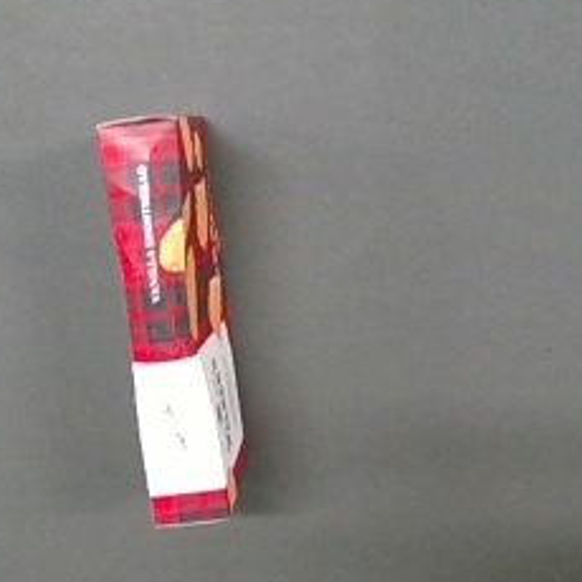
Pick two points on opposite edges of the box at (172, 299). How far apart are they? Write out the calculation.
True span ~ 21.6 cm
Edge pixels: (150, 116), (200, 523)
Span in the image = sqrt((200 - 150)**2 + (523 - 116)**2) = 410 px
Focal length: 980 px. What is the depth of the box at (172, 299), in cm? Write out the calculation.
Distance = focal length * true span / span in the image = 980 * 21.6 / 410 = 51.6 cm
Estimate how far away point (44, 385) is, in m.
0.614
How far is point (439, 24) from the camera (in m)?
0.565
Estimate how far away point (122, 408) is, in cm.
61.4
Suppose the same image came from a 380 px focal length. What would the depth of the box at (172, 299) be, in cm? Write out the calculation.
Distance = focal length * true span / span in the image = 380 * 21.6 / 410 = 20.0 cm
